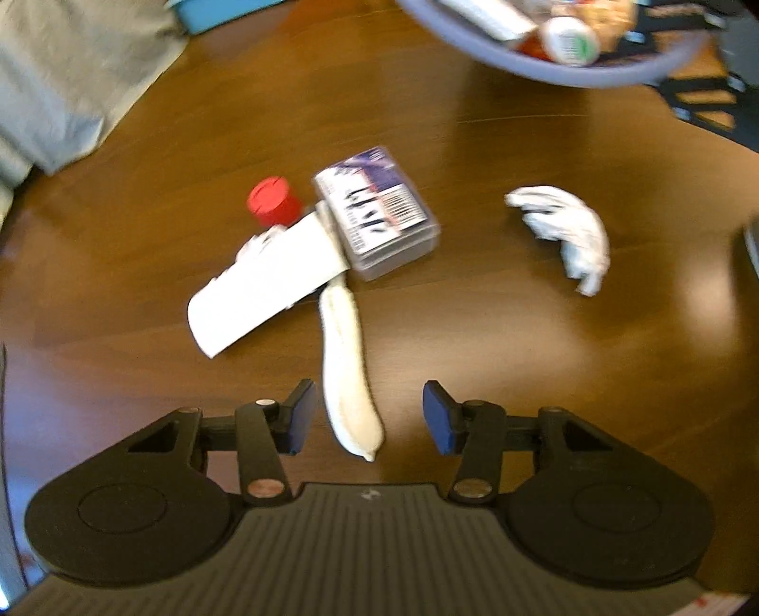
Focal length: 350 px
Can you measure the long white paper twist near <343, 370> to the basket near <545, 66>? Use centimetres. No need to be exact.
approx. 21 centimetres
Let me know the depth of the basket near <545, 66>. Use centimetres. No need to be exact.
approx. 14 centimetres
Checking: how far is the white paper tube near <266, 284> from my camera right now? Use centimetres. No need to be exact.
approx. 21 centimetres
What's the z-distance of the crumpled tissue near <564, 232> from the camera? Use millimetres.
approx. 173 millimetres
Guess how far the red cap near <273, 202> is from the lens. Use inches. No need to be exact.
approx. 9 inches
